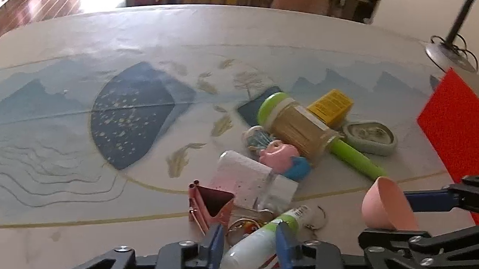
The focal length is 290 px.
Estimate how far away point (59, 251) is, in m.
0.193
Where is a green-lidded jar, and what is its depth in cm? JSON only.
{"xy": [299, 126], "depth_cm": 27.8}
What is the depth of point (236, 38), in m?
0.452
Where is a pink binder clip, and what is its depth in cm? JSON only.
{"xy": [212, 208], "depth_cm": 20.2}
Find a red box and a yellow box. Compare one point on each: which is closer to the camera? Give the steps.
Red box: at (473, 143), depth ≈ 29.0 cm
Yellow box: at (330, 106), depth ≈ 32.3 cm
Depths: 29.0 < 32.3
Closer: red box
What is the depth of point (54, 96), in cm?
30.4
